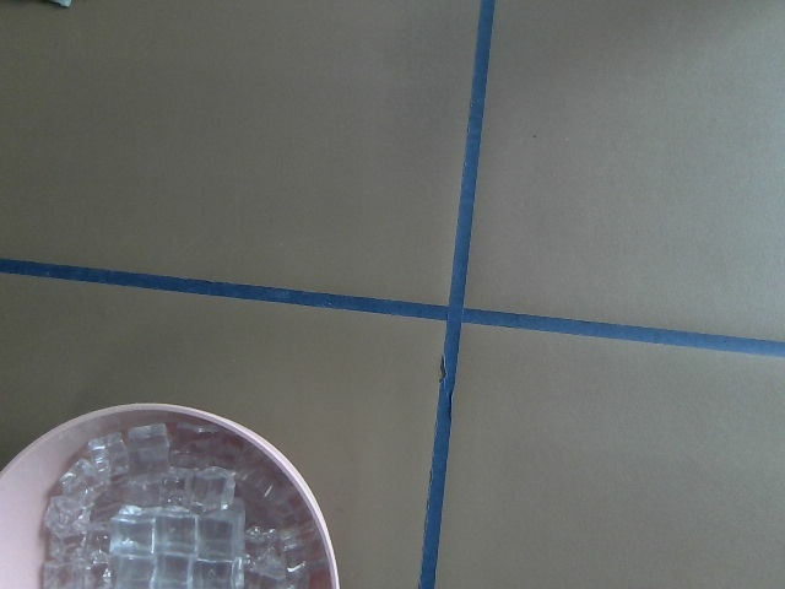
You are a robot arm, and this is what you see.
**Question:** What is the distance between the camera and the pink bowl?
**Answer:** 315mm.

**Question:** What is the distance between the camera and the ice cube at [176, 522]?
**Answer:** 330mm.

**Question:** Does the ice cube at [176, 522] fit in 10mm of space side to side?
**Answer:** No.

